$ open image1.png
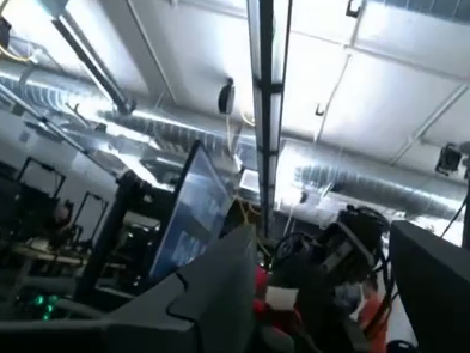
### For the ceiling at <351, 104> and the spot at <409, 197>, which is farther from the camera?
The spot at <409, 197>

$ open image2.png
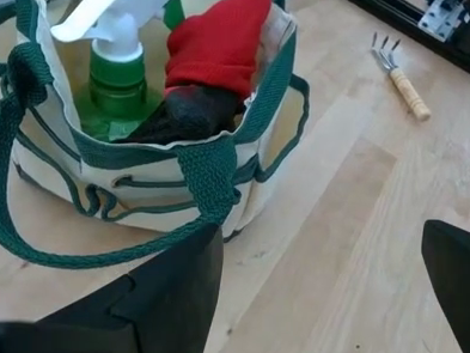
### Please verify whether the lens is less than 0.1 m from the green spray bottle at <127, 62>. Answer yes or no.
No

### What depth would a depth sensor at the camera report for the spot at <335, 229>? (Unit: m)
0.33 m

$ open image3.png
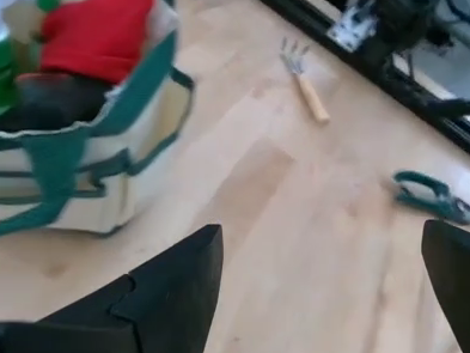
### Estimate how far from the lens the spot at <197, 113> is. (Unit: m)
0.42 m

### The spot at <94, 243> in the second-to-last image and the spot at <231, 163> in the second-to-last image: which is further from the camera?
The spot at <94, 243> in the second-to-last image

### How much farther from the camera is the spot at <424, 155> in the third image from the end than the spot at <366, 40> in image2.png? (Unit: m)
3.47 m

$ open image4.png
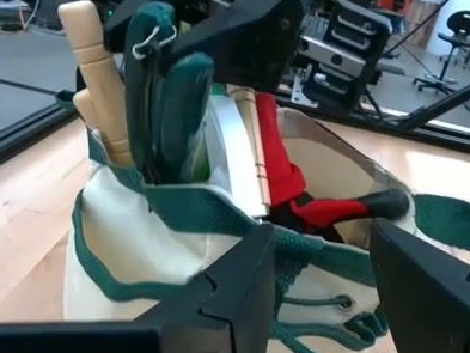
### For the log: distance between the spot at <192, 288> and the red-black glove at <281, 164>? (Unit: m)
0.19 m

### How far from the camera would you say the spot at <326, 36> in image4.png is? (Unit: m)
0.21 m

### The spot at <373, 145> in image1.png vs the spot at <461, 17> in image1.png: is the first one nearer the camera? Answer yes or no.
No

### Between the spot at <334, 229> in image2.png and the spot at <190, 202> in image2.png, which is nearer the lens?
The spot at <190, 202> in image2.png

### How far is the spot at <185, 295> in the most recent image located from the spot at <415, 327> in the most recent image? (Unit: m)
0.05 m

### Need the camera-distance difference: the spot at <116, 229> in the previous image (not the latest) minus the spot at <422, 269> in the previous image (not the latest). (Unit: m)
-0.10 m

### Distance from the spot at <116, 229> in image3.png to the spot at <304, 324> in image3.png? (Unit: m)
0.17 m

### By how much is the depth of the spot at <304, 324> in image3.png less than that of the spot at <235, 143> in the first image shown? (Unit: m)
4.32 m

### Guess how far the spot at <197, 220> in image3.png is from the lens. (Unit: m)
0.34 m

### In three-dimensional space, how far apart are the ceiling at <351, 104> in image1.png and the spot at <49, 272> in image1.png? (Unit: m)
4.03 m

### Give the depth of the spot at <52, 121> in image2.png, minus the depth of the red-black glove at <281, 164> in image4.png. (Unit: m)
-0.07 m

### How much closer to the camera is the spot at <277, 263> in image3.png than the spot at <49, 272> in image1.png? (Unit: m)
4.62 m

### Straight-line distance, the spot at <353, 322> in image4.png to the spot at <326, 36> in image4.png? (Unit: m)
0.15 m

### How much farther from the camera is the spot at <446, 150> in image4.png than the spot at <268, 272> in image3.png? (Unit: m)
0.34 m

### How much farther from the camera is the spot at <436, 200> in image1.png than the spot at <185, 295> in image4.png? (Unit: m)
4.14 m

